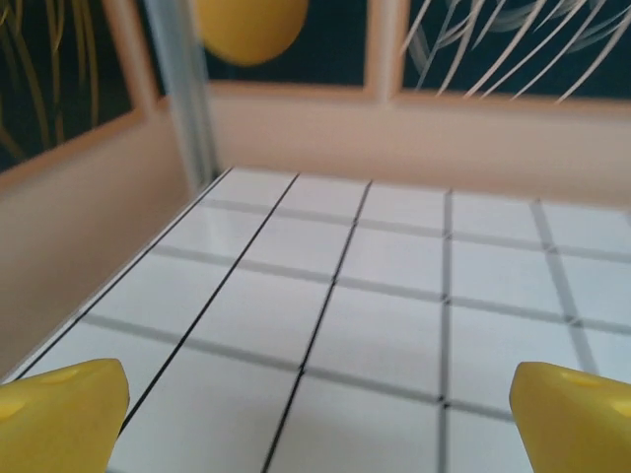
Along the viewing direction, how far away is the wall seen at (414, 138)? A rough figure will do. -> About 0.49 m
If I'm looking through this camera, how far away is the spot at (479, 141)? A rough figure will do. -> About 0.47 m
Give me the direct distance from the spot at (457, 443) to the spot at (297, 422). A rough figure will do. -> About 0.10 m
